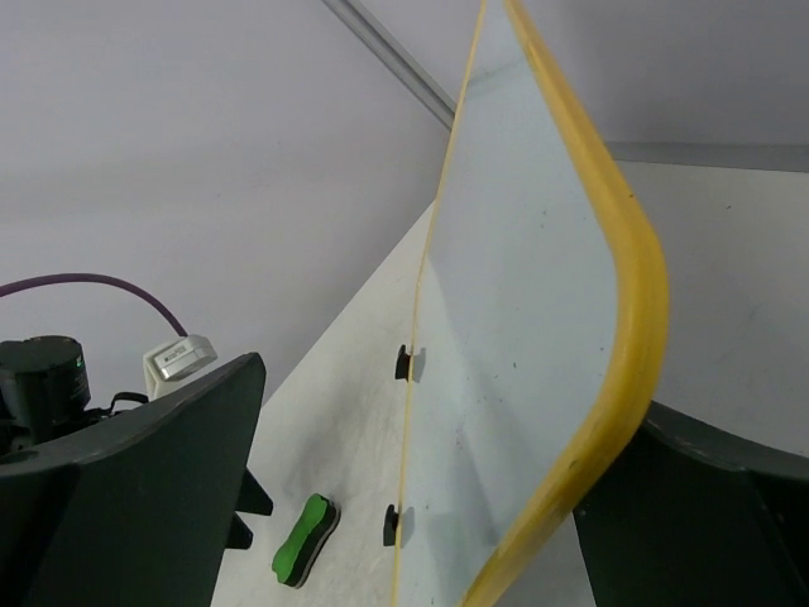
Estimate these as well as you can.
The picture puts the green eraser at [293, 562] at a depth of forty-one centimetres.
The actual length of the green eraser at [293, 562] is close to seven centimetres.
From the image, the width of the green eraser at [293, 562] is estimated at three centimetres.
